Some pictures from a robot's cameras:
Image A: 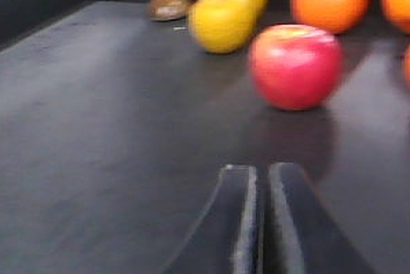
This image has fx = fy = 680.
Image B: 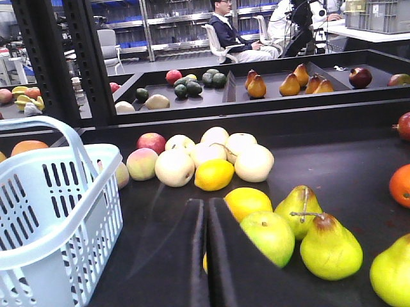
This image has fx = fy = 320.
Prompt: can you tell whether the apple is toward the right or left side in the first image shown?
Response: right

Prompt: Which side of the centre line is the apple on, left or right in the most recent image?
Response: right

